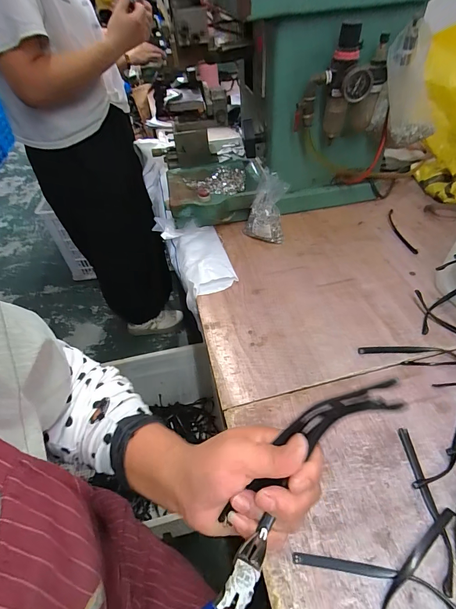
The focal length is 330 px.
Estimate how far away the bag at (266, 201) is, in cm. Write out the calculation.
Opposite edges: (276, 173), (258, 239)
True size ≈ 12.4 cm
Size in pixels = √((276 − 258)² + (239 − 173)²) = 68 px
Depth = focal length × true size ÷ size in pixels = 330 × 12.4 ÷ 68 = 60.2 cm
